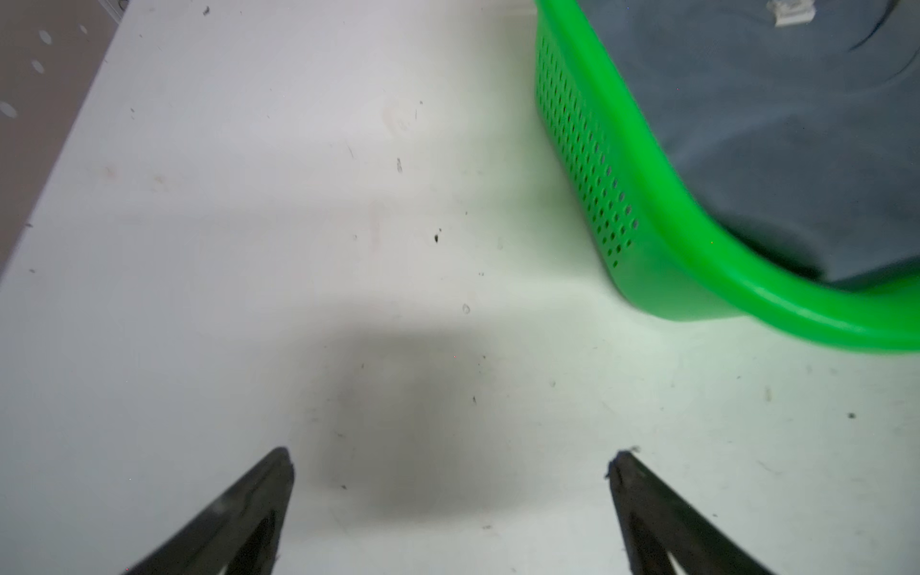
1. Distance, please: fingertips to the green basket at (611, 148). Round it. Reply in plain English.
From the end effector fingertips to the green basket at (611, 148) it is 0.12 metres.
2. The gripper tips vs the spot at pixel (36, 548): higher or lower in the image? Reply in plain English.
In the image, the gripper tips appear higher than the spot at pixel (36, 548).
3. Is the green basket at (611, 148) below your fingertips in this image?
No.
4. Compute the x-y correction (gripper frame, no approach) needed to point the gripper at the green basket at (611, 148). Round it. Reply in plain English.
In the tool frame, pointing the fingers straight at the green basket at (611, 148) calls for a shift of 0.06 metres right and 0.08 metres up.
